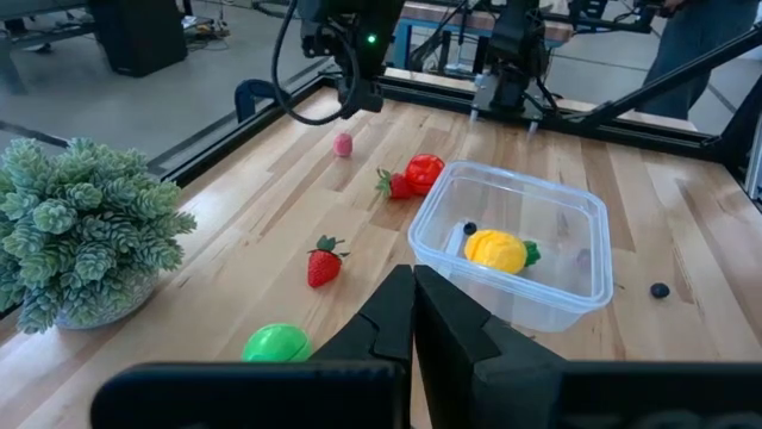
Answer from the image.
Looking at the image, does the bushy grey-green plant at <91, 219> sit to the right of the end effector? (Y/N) N
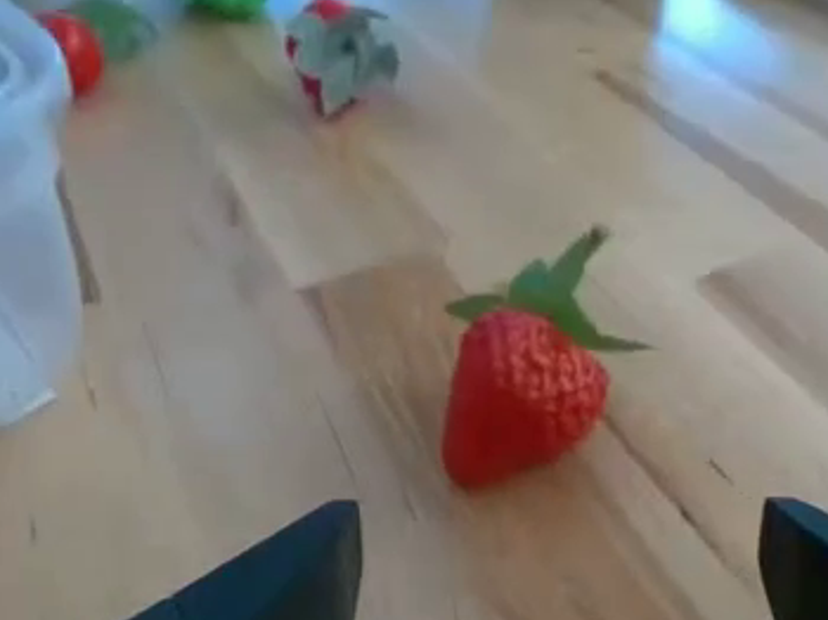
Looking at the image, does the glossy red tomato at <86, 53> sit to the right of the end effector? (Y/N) N
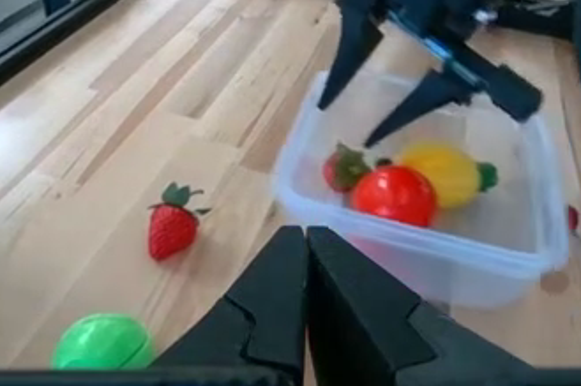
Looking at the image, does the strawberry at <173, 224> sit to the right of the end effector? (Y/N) N
